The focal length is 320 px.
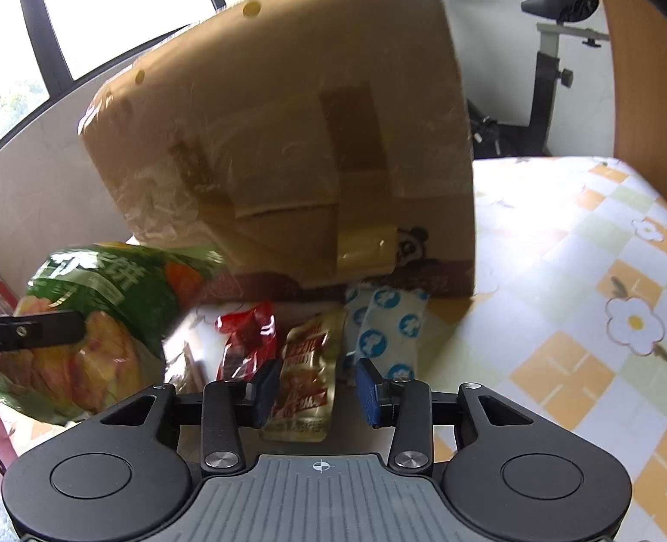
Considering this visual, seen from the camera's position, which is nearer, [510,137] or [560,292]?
[560,292]

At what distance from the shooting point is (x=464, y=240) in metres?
0.210

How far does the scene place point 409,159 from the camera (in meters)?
0.180

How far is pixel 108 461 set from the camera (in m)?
0.044

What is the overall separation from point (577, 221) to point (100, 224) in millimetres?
1369

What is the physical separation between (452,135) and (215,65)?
0.144 meters

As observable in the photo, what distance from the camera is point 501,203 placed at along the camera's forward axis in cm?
33.2

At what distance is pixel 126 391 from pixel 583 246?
384 millimetres

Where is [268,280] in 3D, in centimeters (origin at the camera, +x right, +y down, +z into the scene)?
(-5.4, 0.8, 26.6)

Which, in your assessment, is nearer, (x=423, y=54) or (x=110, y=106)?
(x=423, y=54)

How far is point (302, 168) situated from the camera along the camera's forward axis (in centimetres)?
19.7

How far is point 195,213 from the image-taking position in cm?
24.0

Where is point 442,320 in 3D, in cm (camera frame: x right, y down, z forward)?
(8.3, 3.7, 23.3)

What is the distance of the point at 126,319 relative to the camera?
0.155 m

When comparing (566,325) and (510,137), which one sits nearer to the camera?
(566,325)

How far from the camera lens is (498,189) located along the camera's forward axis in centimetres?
35.8

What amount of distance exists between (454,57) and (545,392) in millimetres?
204

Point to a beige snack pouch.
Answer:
(306, 376)
